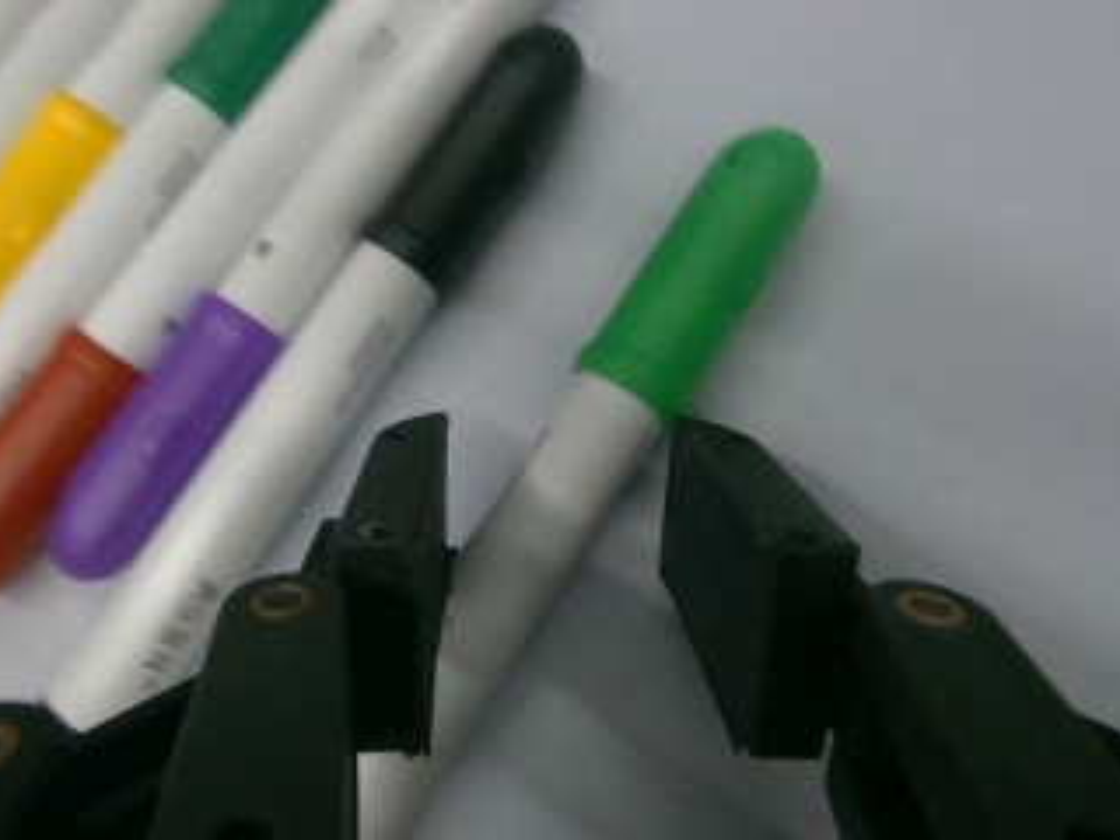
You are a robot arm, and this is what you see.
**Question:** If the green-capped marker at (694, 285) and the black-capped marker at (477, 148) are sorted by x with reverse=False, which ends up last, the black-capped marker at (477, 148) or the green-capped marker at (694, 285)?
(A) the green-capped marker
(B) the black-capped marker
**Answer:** A

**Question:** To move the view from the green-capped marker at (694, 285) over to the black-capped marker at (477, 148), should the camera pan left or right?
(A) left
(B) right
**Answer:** A

